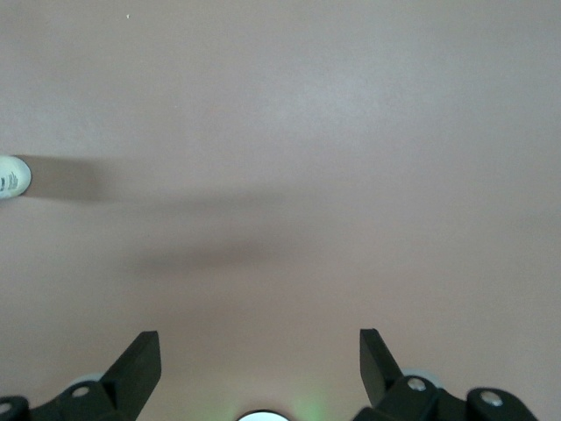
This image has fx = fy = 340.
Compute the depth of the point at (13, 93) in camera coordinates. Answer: I'd estimate 57.2 cm.
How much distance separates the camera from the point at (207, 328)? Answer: Depth: 66.3 cm.
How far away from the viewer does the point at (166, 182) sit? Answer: The camera is 60.4 cm from the point at (166, 182).
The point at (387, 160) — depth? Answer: Approximately 59.6 cm.
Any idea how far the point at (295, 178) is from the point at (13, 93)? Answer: Approximately 50.3 cm.
